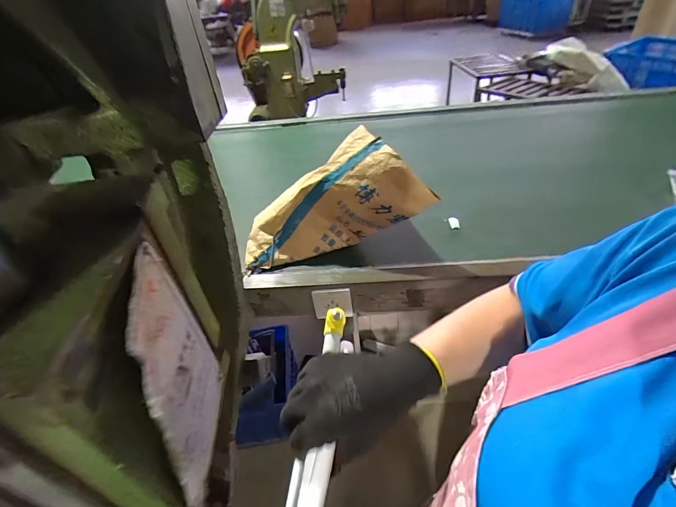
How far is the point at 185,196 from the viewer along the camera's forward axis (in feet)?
0.74

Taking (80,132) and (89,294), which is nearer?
(89,294)

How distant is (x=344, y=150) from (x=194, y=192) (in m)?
0.70

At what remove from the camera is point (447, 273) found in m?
0.81

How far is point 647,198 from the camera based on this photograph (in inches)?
54.00

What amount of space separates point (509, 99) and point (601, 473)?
9.149 feet

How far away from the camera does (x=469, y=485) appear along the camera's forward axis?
0.682 feet

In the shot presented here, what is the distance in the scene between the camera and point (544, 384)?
212 millimetres

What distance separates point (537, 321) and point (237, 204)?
1.16m

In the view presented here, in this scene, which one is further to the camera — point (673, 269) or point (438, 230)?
point (438, 230)

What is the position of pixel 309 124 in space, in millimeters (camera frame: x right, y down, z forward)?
(-130, -598, 1667)

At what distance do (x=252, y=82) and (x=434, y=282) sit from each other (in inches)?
79.06

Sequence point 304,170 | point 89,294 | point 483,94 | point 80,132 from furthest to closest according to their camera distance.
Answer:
1. point 483,94
2. point 304,170
3. point 80,132
4. point 89,294

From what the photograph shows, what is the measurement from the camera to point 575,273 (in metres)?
0.30

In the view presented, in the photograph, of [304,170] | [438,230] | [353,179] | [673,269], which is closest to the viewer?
[673,269]

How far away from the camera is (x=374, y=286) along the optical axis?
812 millimetres

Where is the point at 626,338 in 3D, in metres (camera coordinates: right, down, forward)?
(0.154, 0.045, 0.192)

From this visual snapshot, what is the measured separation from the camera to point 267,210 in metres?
0.98

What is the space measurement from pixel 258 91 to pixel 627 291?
2682 millimetres

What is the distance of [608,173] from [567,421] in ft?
5.21

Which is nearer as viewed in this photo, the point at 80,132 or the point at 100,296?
the point at 100,296

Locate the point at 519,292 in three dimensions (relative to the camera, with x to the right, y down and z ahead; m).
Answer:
(0.185, 0.040, 0.368)

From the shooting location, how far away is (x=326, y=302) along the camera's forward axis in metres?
0.83
